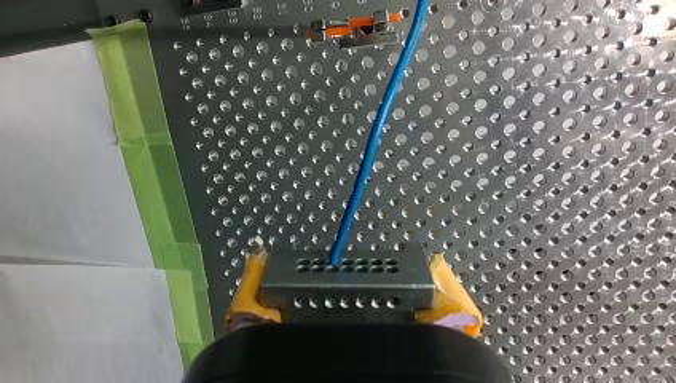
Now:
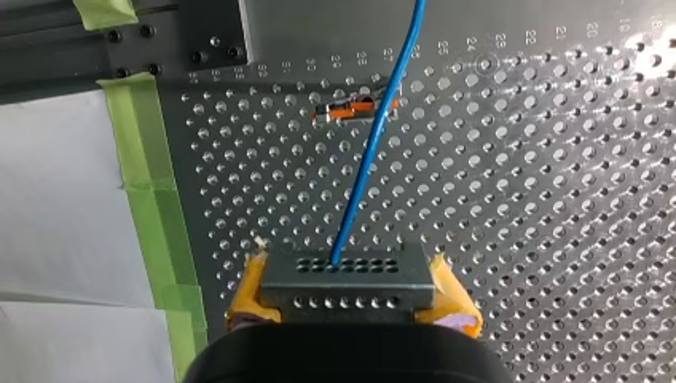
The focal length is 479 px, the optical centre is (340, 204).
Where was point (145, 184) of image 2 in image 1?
[140, 139]
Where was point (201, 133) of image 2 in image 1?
[195, 83]
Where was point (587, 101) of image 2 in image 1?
[599, 38]
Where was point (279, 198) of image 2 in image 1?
[278, 151]
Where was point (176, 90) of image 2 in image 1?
[168, 38]
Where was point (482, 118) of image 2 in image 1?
[488, 59]
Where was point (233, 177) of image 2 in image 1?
[230, 130]
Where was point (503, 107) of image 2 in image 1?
[510, 46]
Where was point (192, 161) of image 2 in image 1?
[186, 114]
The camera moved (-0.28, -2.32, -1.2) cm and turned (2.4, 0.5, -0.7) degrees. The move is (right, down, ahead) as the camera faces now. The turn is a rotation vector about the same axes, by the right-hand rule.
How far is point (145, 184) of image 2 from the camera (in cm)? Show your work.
In image 1: (140, 139)
Lens distortion: small
With the camera's turn undone = (140, 139) rotated by (-2.4, -0.5, 0.7) degrees = (137, 157)
Parallax in y = 157 - 184 = -27 px
Pixels from centre = 157 - 204 = -47 px
Depth = (focal length × move down - pixels from centre × move ahead) / parallax = (479 × (-2.32) - (-47) × (-1.2)) / (-27) = (-1111.28 - 56.4) / (-27) = -1167.68 / (-27) = 43.2 cm
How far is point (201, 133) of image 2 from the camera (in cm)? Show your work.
In image 1: (195, 83)
Lens distortion: small
With the camera's turn undone = (195, 83) rotated by (-2.4, -0.5, 0.7) degrees = (193, 102)
Parallax in y = 102 - 133 = -31 px
Pixels from centre = 102 - 204 = -102 px
Depth = (focal length × move down - pixels from centre × move ahead) / parallax = (479 × (-2.32) - (-102) × (-1.2)) / (-31) = (-1111.28 - 122.4) / (-31) = -1233.68 / (-31) = 39.8 cm
